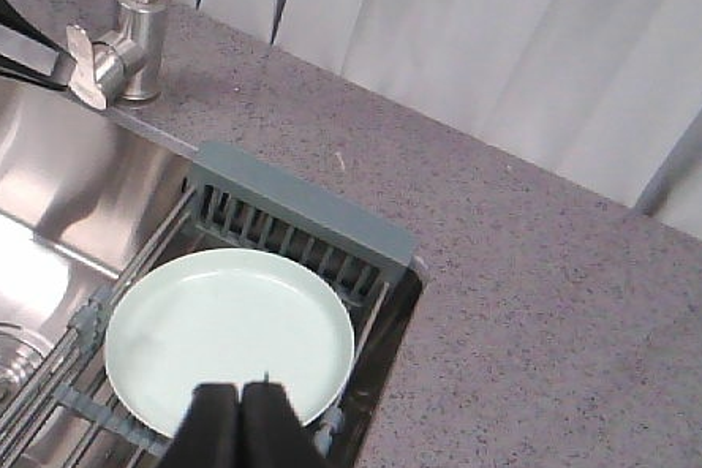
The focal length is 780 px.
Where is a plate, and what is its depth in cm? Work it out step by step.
Pixel: (223, 315)
Edges: (105, 350), (351, 327)
Apparent span = √((351 − 105)² + (350 − 327)²) = 247 px
True span ≈ 17.9 cm
Depth = focal length × true span ÷ apparent span = 780 × 17.9 ÷ 247 = 56.5 cm
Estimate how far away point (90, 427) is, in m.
0.550
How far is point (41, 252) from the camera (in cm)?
78.9
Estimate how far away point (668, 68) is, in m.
0.612
